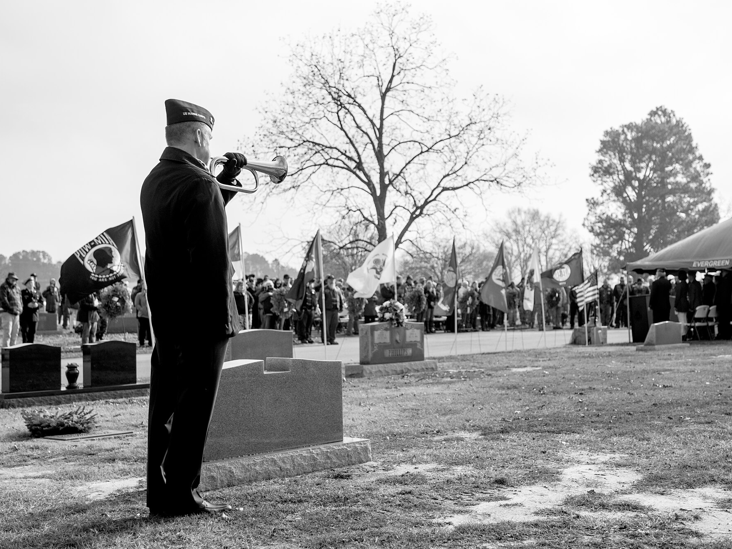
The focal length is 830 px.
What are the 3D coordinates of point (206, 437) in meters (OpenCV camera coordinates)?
(-1.01, 1.03, 5.25)

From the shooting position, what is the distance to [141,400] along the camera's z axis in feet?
41.1

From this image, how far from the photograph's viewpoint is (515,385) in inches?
504

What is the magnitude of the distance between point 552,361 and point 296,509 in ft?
43.8

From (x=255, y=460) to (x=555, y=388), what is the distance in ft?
23.4

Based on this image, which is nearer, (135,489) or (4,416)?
(135,489)

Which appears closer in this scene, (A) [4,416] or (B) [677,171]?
(A) [4,416]

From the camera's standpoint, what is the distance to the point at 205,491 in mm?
5663

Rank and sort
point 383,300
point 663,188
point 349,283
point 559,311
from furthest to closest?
point 663,188 → point 559,311 → point 383,300 → point 349,283

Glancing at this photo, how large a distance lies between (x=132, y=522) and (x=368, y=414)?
5.23m

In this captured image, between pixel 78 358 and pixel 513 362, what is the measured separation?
1052 cm

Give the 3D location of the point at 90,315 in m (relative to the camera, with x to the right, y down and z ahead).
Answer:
(-7.20, 1.06, 21.72)

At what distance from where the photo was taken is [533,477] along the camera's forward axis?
6121 mm

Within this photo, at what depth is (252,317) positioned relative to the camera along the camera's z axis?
91.5 ft

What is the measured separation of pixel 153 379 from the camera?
16.7 feet

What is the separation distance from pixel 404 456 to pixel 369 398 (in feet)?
15.5

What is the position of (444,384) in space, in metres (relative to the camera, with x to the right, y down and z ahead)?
(1.29, 1.81, 13.59)

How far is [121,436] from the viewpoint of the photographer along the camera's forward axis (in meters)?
8.82

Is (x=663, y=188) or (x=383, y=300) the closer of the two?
(x=383, y=300)

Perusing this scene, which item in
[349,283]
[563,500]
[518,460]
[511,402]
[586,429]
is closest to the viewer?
[563,500]

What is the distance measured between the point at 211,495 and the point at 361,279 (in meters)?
13.3

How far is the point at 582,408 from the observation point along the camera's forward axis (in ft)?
32.5

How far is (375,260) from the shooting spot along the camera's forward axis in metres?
18.8
